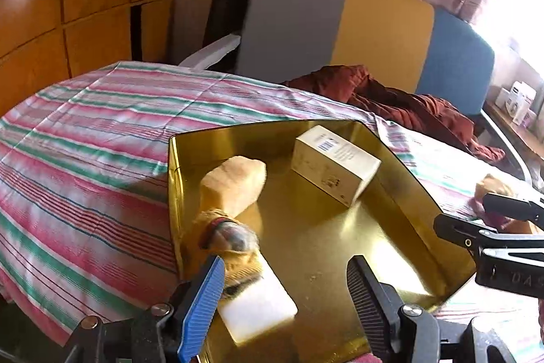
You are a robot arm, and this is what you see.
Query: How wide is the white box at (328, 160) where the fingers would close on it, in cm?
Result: approximately 7.0 cm
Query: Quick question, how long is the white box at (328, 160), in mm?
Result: approximately 102 mm
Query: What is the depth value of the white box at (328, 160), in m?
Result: approximately 0.294 m
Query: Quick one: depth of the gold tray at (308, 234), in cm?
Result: approximately 27.6 cm
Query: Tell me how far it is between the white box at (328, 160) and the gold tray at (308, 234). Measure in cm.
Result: approximately 8.8 cm
